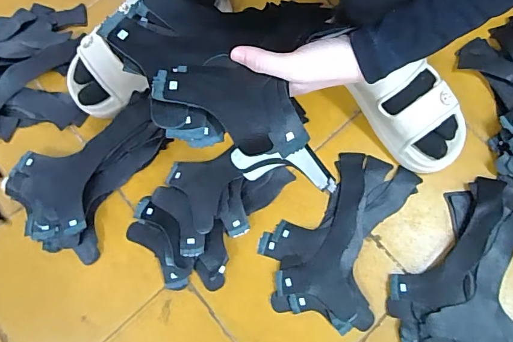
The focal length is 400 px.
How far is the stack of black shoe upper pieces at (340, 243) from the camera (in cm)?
48.9
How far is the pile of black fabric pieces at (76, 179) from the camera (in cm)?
51.0
